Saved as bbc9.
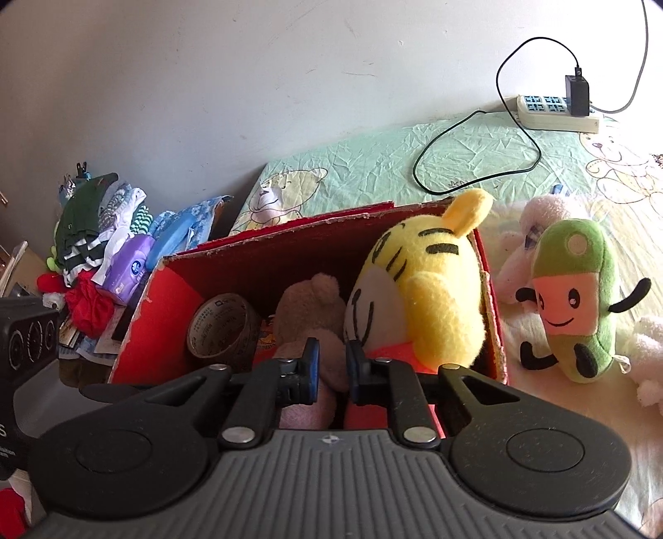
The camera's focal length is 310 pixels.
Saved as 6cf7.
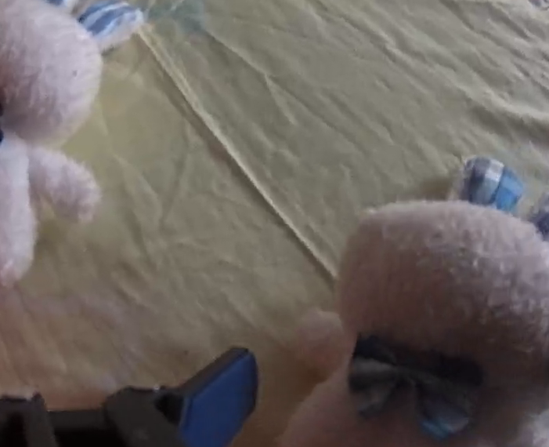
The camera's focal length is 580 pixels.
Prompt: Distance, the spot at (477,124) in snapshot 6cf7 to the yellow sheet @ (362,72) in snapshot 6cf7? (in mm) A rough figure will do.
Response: Approximately 62 mm.

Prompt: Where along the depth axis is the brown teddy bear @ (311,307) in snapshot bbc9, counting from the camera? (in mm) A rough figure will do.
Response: Approximately 218 mm.

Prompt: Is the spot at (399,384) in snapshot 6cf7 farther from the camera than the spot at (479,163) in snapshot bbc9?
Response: No.

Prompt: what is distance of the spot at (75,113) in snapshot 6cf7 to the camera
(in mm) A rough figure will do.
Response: Approximately 229 mm.

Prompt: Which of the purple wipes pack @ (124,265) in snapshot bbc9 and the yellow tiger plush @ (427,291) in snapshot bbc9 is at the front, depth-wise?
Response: The yellow tiger plush.

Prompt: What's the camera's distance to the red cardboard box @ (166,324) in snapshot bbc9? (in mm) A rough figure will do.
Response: Approximately 285 mm.

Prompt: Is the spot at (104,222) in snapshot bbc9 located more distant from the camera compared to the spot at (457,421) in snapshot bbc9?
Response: Yes.

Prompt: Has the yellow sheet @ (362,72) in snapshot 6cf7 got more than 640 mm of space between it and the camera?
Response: No.

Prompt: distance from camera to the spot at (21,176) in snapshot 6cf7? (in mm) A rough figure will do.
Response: Approximately 214 mm.

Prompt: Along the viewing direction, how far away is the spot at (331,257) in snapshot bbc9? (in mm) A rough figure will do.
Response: Approximately 257 mm.

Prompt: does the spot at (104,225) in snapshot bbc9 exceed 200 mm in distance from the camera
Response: Yes.

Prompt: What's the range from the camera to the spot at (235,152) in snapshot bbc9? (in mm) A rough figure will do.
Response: Approximately 663 mm.

